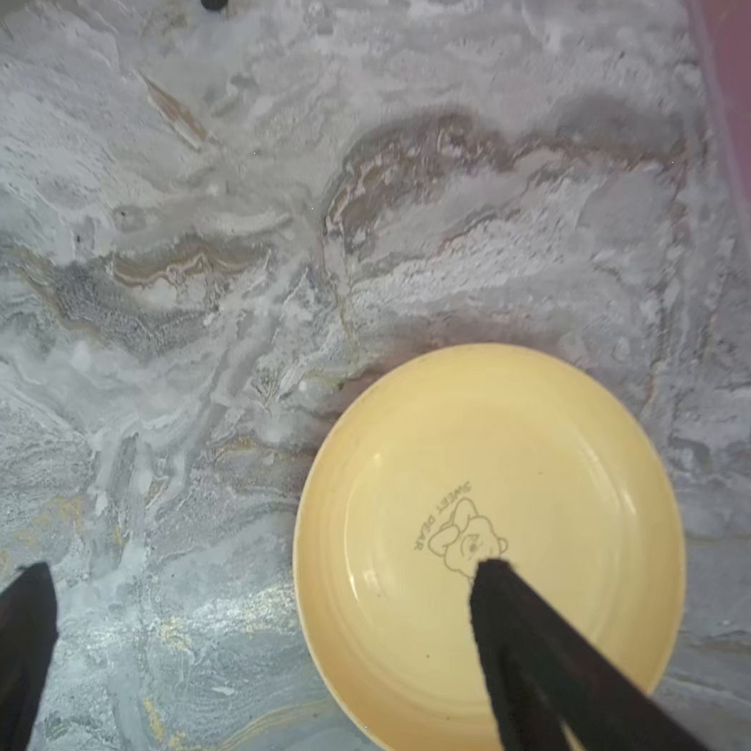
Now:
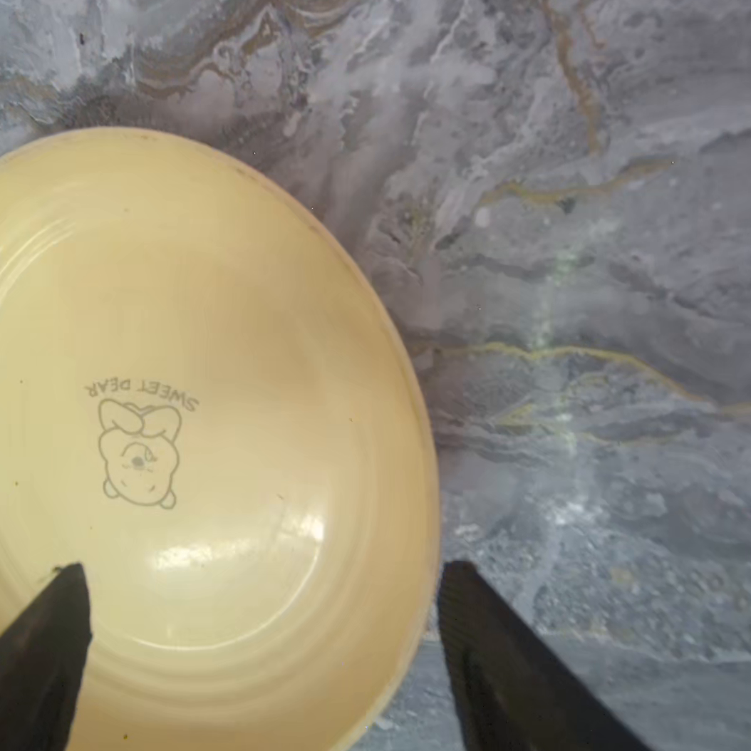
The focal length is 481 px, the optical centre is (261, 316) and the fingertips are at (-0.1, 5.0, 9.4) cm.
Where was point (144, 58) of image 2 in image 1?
[121, 261]
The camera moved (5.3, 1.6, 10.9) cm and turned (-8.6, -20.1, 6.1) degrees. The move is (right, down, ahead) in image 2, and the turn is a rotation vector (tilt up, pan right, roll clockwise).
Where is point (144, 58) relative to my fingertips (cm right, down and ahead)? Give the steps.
Match in image 1: (121, 261)
Lens distortion: small
With the camera's turn undone = (121, 261) rotated by (8.6, 20.1, -6.1) degrees = (283, 195)
Shift in x = 283 − 144 = 139 px
Pixels from centre = 283 − 261 = 22 px
Depth = (focal length × move right − pixels from centre × move ahead) / shift = (481 × 5.3 − 22 × 10.9) / 139 = (2549.3 − 239.8) / 139 = 2309.5 / 139 = 16.6 cm
Right of the camera ≈ -4.0 cm
Down from the camera ≈ -8.4 cm
From the fingertips = (right, down, depth) − fingertips = (-4.0, -8.4, 16.6) − (-0.1, 5.0, 9.4) = (-3.9, -13.4, 7.2) cm
Between the fingers? no
